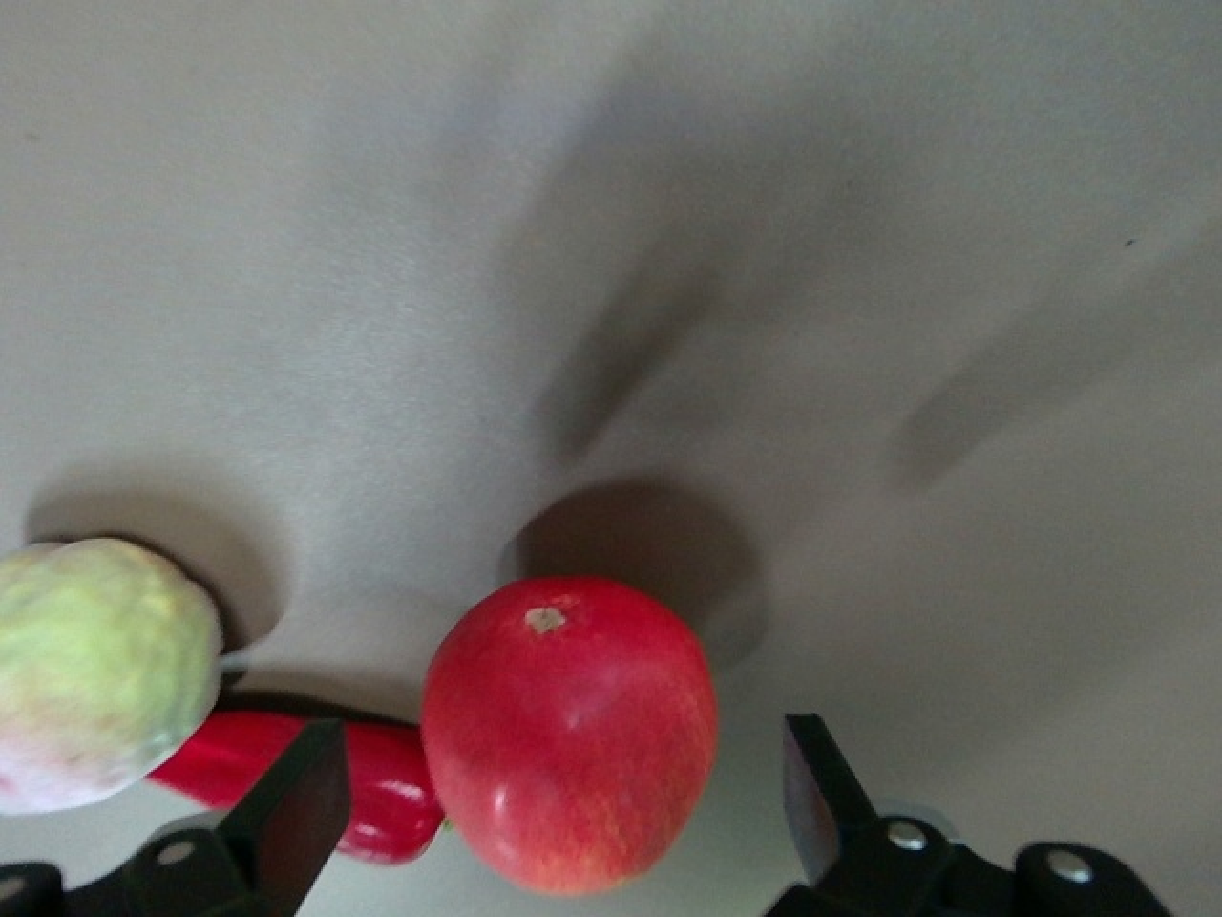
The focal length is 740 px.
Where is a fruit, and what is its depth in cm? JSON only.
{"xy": [569, 730], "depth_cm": 15.7}
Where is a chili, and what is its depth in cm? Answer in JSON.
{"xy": [365, 774], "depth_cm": 23.5}
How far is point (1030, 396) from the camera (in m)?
0.168
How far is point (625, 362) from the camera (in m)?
0.174
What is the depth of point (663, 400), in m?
0.178
